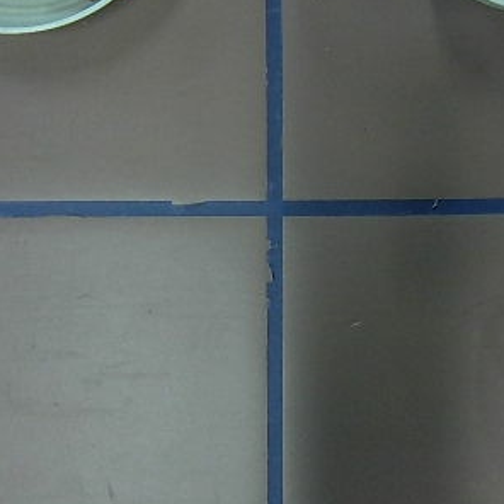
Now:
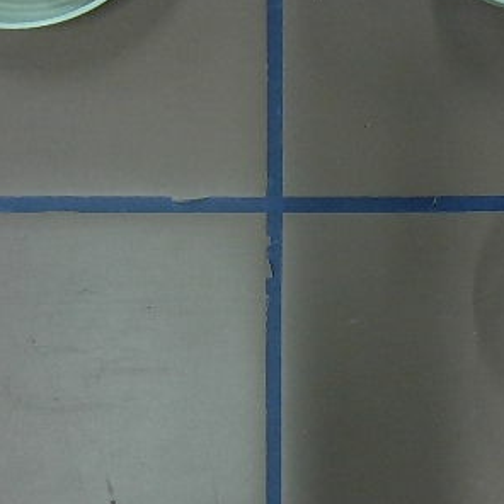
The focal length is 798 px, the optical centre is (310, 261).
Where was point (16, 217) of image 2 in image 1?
[16, 221]
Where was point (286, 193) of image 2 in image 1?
[287, 196]
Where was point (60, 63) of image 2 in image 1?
[59, 68]
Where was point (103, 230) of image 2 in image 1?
[103, 234]
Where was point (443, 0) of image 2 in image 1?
[443, 3]
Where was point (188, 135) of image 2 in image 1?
[187, 139]
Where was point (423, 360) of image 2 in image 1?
[424, 363]
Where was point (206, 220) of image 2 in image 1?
[207, 224]
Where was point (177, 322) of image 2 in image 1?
[178, 326]
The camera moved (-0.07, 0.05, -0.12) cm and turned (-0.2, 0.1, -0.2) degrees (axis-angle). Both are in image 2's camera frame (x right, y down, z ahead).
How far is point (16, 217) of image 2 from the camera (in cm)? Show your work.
Same point in image 1: (16, 221)
Lens distortion: small
Without the rotation = (16, 221) rotated by (0.2, -0.1, 0.2) degrees = (15, 217)
Disparity in x = 15 - 16 = -1 px, too small to triangulate
Estimated depth ~ 50.0 cm
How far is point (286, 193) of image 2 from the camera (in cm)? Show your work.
Same point in image 1: (287, 196)
Lens distortion: small
Without the rotation = (287, 196) rotated by (0.2, -0.1, 0.2) degrees = (286, 193)
Disparity in x = 286 - 286 = 0 px, too small to triangulate
Estimated depth ~ 50.3 cm
